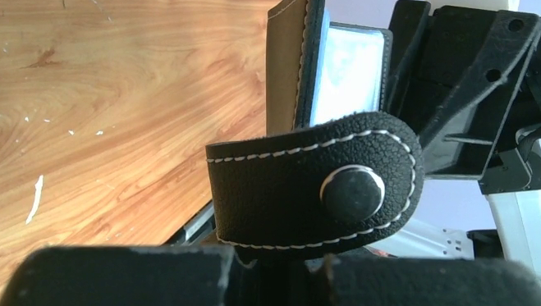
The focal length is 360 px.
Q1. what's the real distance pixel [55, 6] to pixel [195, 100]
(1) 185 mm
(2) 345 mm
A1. 1

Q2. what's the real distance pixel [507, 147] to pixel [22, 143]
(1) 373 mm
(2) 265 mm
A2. 1

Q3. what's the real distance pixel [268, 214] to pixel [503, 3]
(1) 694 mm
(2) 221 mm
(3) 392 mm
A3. 2

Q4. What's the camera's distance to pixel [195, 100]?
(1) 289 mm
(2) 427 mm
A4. 2

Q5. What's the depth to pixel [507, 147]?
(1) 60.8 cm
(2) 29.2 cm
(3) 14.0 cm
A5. 2

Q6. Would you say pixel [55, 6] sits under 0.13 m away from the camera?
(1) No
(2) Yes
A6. 1

